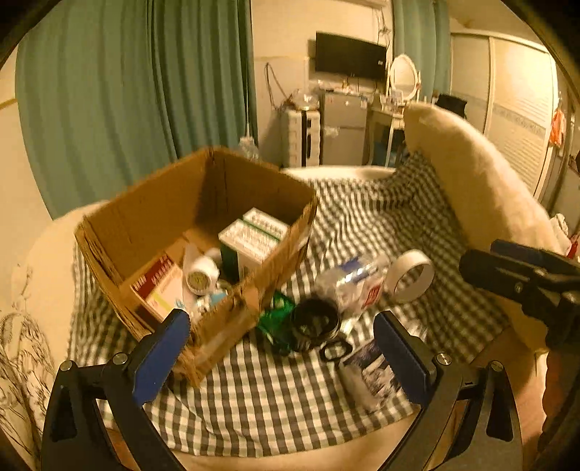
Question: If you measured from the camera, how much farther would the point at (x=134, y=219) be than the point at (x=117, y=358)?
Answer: 0.225m

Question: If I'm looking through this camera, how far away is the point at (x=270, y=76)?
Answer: 1.569m

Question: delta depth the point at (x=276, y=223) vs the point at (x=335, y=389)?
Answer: 0.079m

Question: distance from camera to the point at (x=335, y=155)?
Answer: 1.766m

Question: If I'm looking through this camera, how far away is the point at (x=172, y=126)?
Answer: 1.732m

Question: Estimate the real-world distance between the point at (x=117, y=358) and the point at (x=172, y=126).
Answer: 2.300m

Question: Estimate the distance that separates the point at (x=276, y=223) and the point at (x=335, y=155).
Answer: 1.712m

